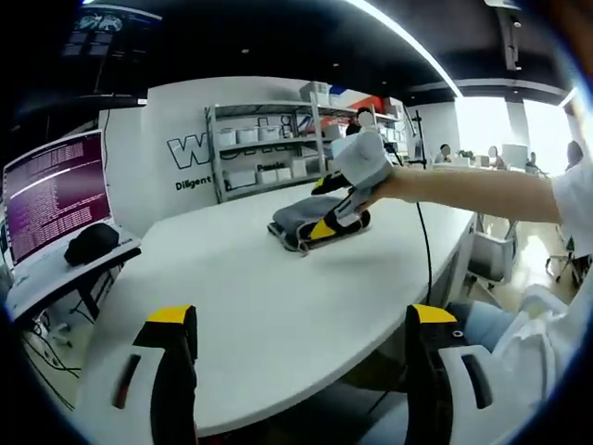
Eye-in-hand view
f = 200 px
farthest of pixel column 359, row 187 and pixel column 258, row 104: pixel column 258, row 104
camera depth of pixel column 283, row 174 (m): 2.86
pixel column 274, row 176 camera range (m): 2.78
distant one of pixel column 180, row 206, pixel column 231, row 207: pixel column 180, row 206
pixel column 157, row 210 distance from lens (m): 2.22
